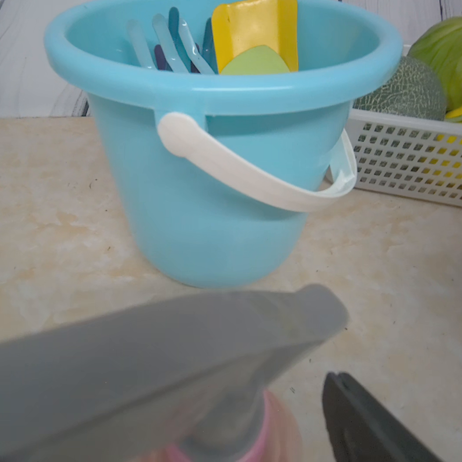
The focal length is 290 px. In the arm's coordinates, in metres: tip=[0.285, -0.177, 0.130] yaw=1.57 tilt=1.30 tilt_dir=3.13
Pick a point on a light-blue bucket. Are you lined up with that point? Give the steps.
Light-blue bucket: at (256, 136)
Spot straight below the gripper: (193, 455)
Offset right in the picture ≈ 0.023 m
Offset up in the picture ≈ 0.083 m
Picture right, in the arm's axes = (cos(yaw), sin(yaw)) = (cos(1.57), sin(1.57)) = (0.001, 1.000)
Picture up, in the arm's axes = (-sin(yaw), cos(yaw)) = (-1.000, 0.001)
Move = offset right × picture right + offset up × picture up = 0.023 × (0.001, 1.000) + 0.083 × (-1.000, 0.001) = (-0.083, 0.023) m
Goal = tip + move = (0.285, -0.177) + (-0.083, 0.023) = (0.202, -0.154) m
Length of the move = √((-0.083)² + 0.023²) = 0.086 m
Lined up (within 0.02 m)? 0.086 ≥ 0.02, so no
